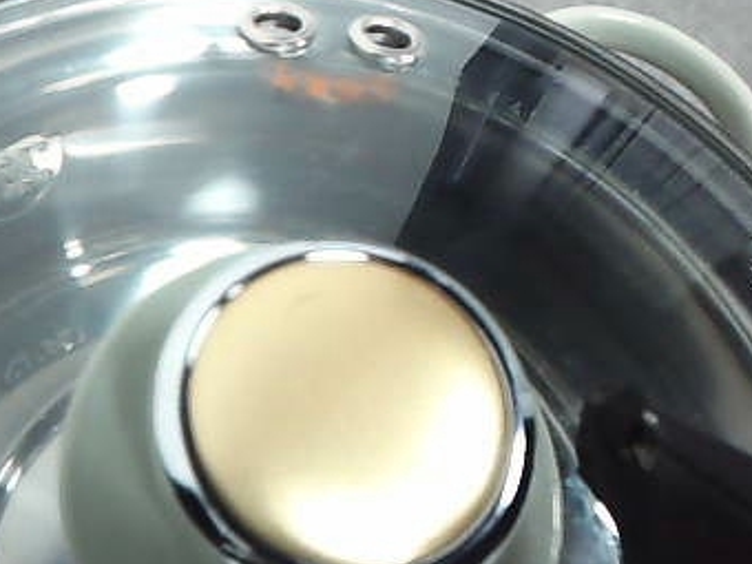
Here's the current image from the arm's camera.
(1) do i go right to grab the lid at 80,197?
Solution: no
